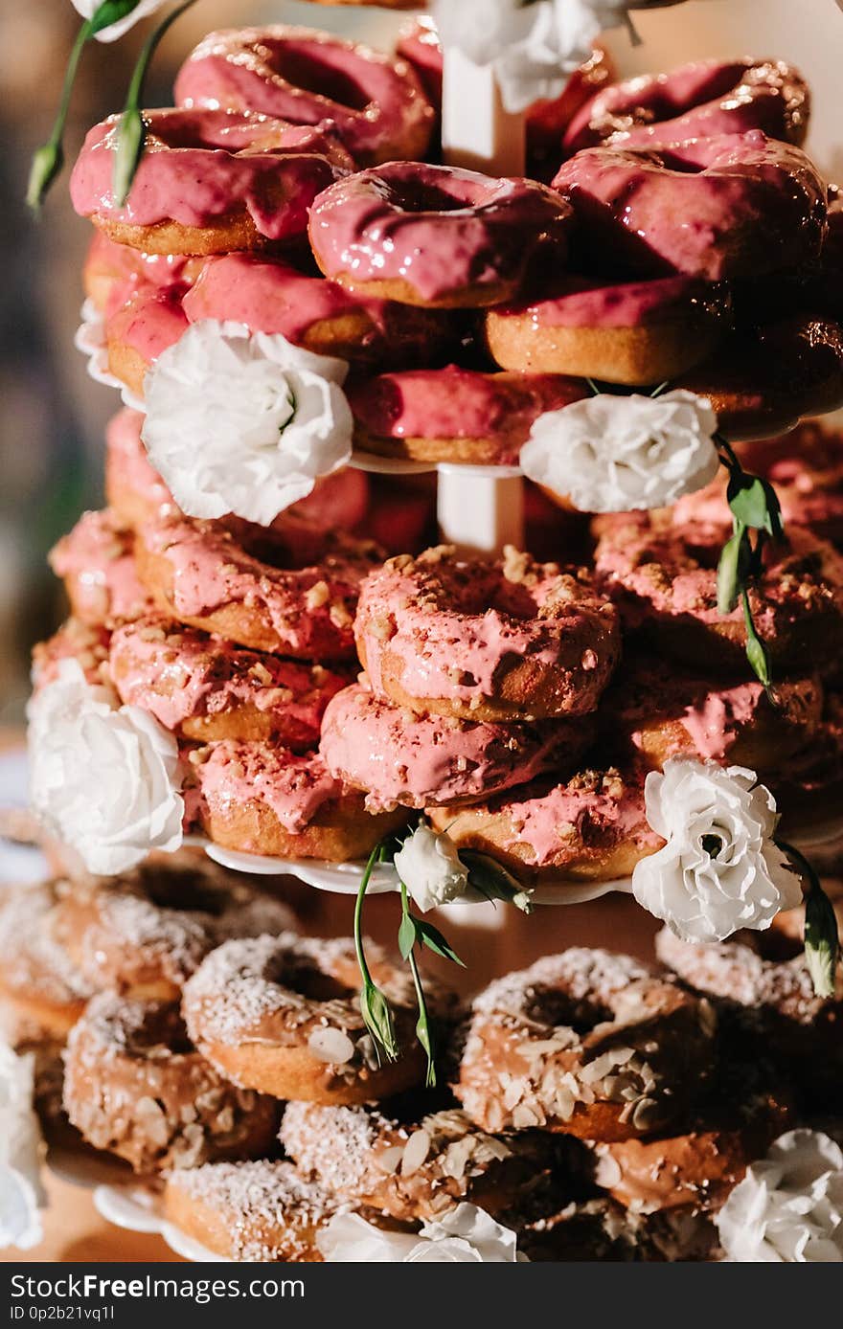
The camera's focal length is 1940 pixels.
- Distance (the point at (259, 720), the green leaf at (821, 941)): 7 inches
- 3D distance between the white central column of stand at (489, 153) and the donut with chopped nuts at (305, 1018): 11 inches
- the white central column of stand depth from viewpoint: 24 inches
